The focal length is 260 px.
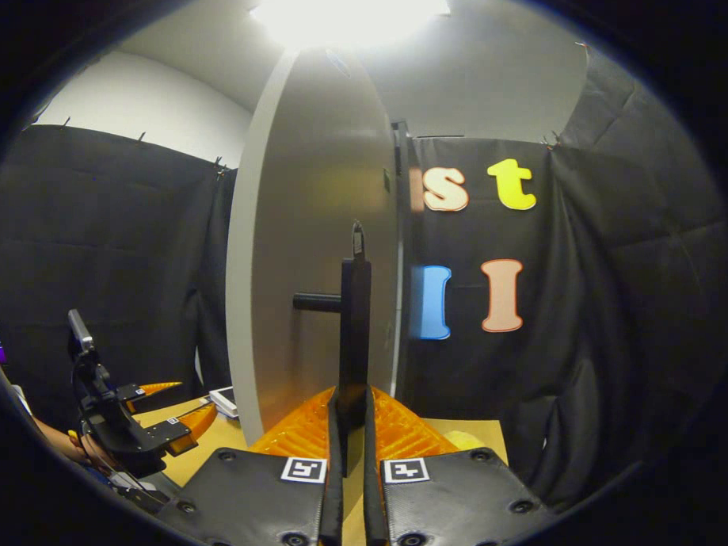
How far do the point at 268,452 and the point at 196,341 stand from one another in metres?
1.18

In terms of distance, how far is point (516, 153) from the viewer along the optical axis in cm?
87.5

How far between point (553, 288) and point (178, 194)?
5.943 ft

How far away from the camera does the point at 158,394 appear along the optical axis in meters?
0.75

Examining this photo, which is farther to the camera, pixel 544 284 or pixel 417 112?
pixel 417 112

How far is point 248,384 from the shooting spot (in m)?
0.10

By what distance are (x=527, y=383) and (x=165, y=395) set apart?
1.61 metres

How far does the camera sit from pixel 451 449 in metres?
0.07

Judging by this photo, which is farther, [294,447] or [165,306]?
[165,306]

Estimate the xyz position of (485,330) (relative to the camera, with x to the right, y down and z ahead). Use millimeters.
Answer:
(452, 238, 834)

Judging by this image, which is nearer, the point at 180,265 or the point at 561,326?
the point at 561,326

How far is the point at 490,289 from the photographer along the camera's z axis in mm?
850

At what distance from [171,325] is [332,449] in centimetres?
128.8

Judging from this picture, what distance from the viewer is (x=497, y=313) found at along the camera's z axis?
0.83 m

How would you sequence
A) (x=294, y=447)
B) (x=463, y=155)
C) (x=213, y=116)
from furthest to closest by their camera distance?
(x=213, y=116) > (x=463, y=155) > (x=294, y=447)

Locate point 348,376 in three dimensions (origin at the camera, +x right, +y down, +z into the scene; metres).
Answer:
(-0.007, 0.055, 0.110)

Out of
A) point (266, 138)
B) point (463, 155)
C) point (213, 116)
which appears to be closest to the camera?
point (266, 138)

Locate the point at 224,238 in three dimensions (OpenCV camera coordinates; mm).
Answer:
(-626, -180, 1002)

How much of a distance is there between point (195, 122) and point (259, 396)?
7.238 ft

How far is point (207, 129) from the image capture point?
1.39 m

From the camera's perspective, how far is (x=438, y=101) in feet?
3.42

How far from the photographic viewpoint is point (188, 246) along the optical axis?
1.01 m

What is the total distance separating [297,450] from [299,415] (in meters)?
0.03
